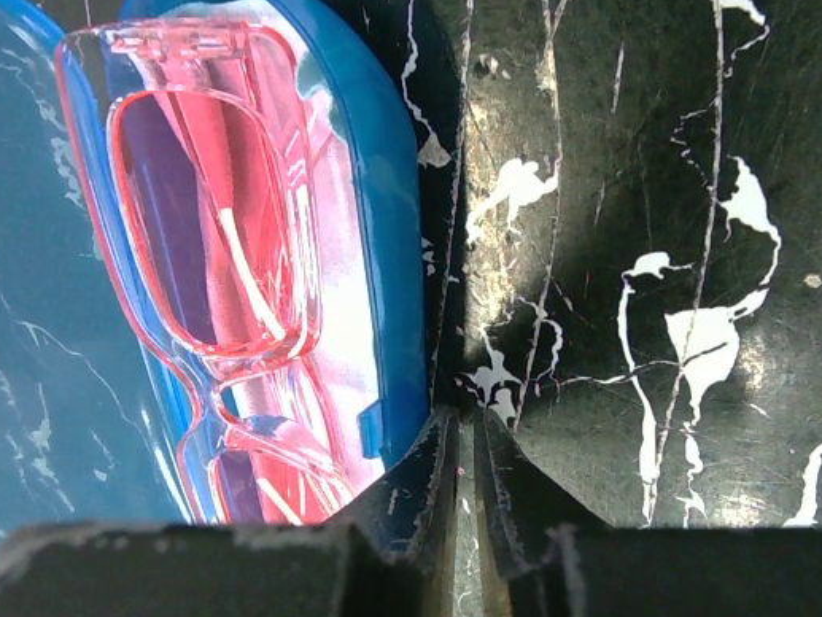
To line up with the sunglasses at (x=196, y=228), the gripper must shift left.
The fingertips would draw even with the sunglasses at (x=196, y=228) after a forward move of 1.0 cm.
